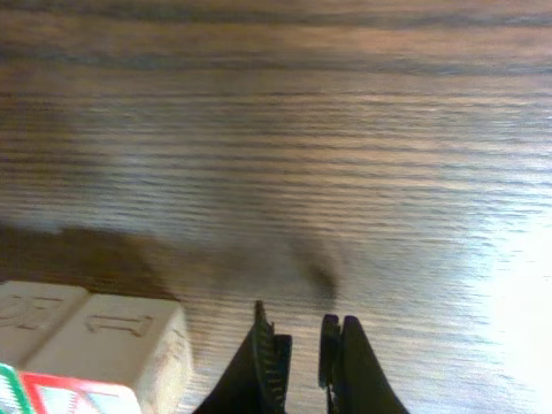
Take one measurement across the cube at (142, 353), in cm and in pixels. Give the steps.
Actual size: about 3.9 cm
Opposite edges: (67, 323), (190, 373)
Size in pixels = sqrt((190 - 67)^2 + (373 - 323)^2) = 133 px
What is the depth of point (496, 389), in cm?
10.7
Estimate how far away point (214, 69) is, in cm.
8.2
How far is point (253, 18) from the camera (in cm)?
7.7
